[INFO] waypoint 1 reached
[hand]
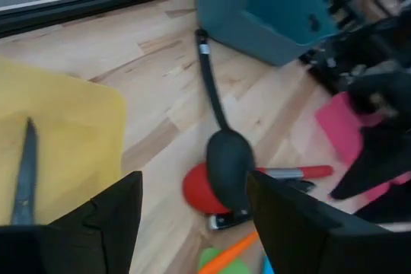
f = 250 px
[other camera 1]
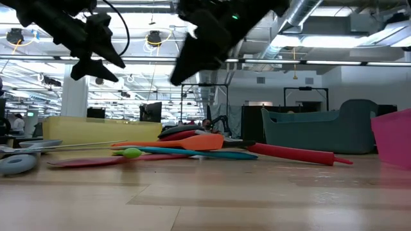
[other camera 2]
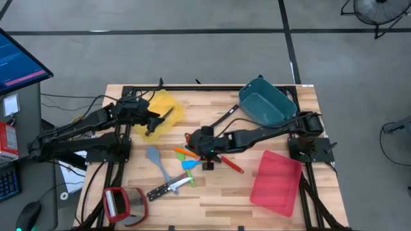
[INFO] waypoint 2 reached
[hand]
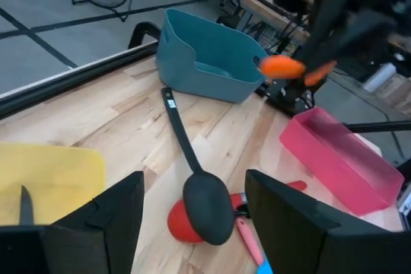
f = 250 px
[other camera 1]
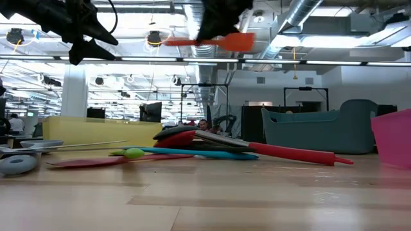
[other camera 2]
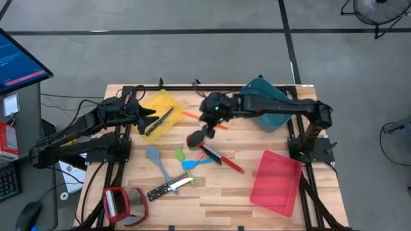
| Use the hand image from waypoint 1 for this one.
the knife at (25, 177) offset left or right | 15.2 centimetres left |
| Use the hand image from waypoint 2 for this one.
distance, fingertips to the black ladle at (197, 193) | 23.2 centimetres |
